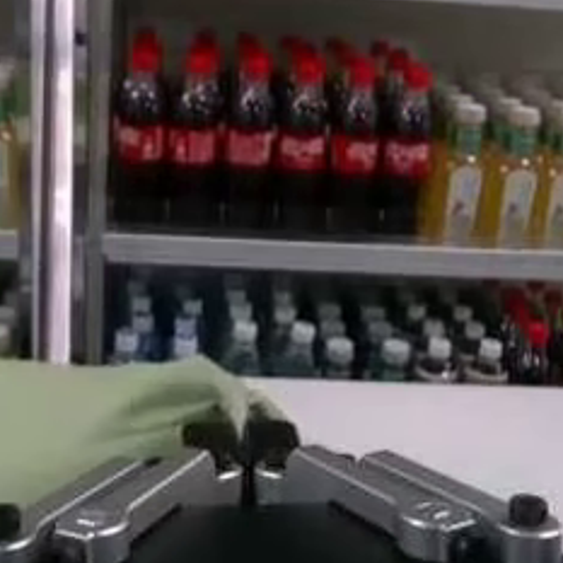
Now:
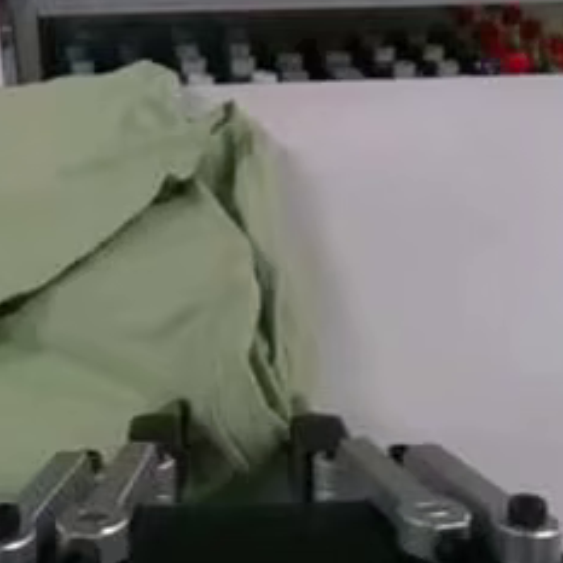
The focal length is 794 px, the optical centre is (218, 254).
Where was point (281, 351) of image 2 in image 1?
out of view
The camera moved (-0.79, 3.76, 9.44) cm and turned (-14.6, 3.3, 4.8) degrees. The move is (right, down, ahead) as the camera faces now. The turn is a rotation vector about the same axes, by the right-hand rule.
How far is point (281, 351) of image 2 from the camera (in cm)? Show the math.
Match in image 1: out of view, so can't triangulate
Depth by eye ≈ 25.4 cm
